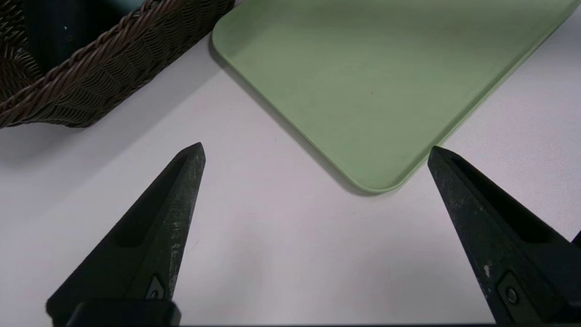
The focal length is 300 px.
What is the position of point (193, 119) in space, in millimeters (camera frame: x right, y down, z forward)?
(-103, -47, 322)

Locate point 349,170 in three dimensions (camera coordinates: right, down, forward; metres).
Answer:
(0.058, 0.006, 0.293)

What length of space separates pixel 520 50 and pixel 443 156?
30.9cm

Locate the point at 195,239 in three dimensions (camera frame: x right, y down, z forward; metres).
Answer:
(-0.090, 0.071, 0.284)

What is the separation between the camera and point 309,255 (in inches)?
10.81

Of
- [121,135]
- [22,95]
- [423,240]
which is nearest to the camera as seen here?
[22,95]

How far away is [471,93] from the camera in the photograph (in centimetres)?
31.2

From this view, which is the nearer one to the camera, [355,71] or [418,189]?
[418,189]

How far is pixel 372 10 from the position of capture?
0.348 m

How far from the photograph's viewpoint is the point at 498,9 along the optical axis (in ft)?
1.118

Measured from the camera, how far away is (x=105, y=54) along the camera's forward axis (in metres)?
0.236

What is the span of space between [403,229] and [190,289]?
0.662 feet

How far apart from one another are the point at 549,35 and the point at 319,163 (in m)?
0.295

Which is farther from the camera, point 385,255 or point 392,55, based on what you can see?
point 392,55

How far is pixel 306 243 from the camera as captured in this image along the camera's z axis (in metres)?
0.278

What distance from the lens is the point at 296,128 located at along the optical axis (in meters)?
0.312

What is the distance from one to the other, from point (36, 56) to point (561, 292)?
15.35 inches

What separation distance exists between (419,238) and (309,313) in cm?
11.9

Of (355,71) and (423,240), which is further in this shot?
(355,71)

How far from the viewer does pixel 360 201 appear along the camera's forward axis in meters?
0.287

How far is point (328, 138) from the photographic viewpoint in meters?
0.304

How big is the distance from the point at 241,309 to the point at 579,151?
1.169ft

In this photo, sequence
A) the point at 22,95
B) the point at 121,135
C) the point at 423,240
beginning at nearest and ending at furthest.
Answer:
the point at 22,95 < the point at 423,240 < the point at 121,135
